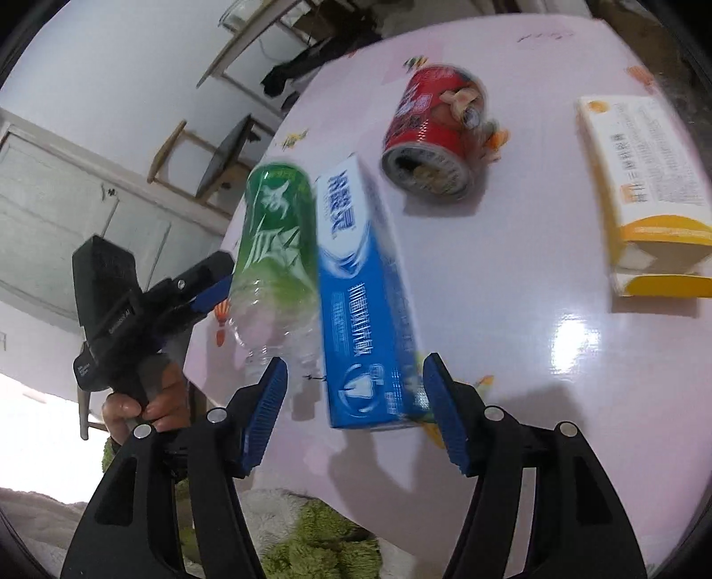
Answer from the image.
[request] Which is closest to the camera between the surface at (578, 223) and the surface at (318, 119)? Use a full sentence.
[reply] Between the surface at (578, 223) and the surface at (318, 119), the lens is nearest to the surface at (578, 223).
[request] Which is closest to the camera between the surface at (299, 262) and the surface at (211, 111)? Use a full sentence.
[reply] Between the surface at (299, 262) and the surface at (211, 111), the lens is nearest to the surface at (299, 262).
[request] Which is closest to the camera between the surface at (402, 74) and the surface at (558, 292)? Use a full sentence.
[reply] Between the surface at (402, 74) and the surface at (558, 292), the lens is nearest to the surface at (558, 292).
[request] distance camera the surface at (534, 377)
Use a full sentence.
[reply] Measured from the camera, the surface at (534, 377) is 4.4 inches away.
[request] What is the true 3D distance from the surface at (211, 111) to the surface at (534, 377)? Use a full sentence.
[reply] The direct distance between the surface at (211, 111) and the surface at (534, 377) works out to 68.2 inches.
